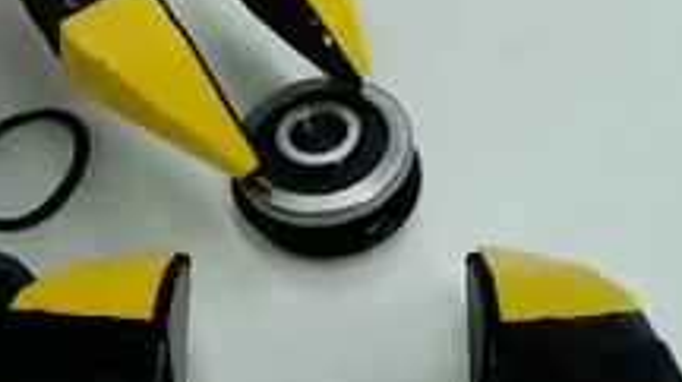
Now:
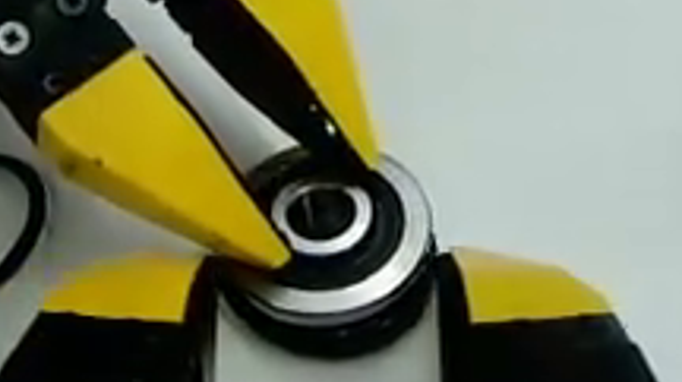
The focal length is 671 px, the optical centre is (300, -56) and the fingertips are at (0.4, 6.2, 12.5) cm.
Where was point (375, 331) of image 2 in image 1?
[364, 233]
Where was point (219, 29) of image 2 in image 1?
out of view
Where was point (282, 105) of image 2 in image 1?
[287, 21]
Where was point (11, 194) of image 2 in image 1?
[58, 140]
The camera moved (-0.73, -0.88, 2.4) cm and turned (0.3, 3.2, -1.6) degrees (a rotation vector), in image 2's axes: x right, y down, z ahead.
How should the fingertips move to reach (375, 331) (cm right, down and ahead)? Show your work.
Same point in image 1: (364, 233)
Lens distortion: too large to triangulate
Estimated depth ≈ 11.0 cm
Right of the camera ≈ 1.4 cm
Down from the camera ≈ 7.2 cm
From the fingertips = (right, down, depth) − fingertips = (1.4, 7.2, 11.0) − (0.4, 6.2, 12.5) = (1.0, 1.0, -1.5) cm
Would the fingertips close on that exact spot? maybe
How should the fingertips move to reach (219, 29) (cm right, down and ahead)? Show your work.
Same point in image 1: out of view, so can't triangulate
Estimated depth ≈ 13.1 cm
Right of the camera = (x − centre x) × depth / focal length = (219 − 300) × 13.1 / 671 = -1.6 cm
Down from the camera = (y − centre y) × depth / focal length = (29 − (-56)) × 13.1 / 671 = 1.7 cm
From the fingertips = (right, down, depth) − fingertips = (-1.6, 1.7, 13.1) − (0.4, 6.2, 12.5) = (-2.0, -4.5, 0.6) cm
Would the fingertips close on that exact spot? no
